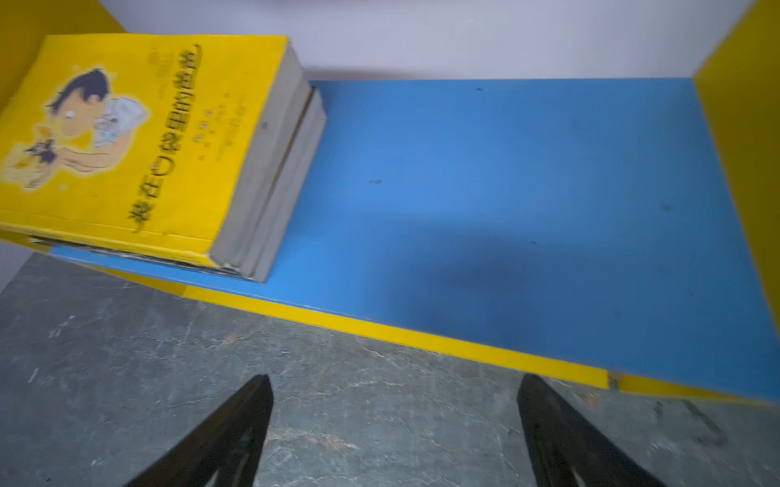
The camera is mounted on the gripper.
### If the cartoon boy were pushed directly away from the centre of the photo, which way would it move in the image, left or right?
Left.

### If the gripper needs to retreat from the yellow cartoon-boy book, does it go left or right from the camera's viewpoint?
Right.

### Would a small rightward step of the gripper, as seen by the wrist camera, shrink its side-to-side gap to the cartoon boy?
No.

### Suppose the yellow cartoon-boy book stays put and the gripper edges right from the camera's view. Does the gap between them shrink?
No.

